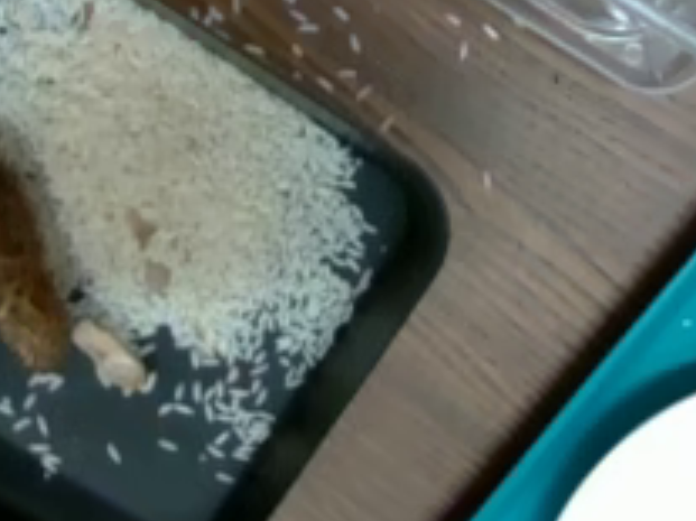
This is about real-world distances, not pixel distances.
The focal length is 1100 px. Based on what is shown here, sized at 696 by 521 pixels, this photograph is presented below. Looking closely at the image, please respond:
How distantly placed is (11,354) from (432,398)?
0.141 m

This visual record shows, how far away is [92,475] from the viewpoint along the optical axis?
0.381 m

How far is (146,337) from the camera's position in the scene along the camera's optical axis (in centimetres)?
37.0

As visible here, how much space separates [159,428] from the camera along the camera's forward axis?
14.83 inches

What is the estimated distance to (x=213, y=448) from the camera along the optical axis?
37.8 centimetres

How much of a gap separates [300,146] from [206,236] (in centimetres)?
4.3

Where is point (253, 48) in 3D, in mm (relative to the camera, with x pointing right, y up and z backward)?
(-30, 69, -356)

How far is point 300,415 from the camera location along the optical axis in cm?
37.4

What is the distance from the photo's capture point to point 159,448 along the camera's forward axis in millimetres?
379

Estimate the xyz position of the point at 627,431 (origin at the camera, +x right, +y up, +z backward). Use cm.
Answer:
(9.8, -6.0, -37.8)

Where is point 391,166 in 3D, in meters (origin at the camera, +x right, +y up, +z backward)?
(0.015, 0.031, -0.358)

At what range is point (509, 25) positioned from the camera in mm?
354

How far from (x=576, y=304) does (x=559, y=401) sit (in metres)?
0.035

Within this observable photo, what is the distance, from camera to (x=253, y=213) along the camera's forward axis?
36.1 cm

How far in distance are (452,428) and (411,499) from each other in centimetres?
2.9

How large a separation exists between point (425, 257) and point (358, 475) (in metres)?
0.081

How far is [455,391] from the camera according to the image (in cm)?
37.7

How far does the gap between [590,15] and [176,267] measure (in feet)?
0.523
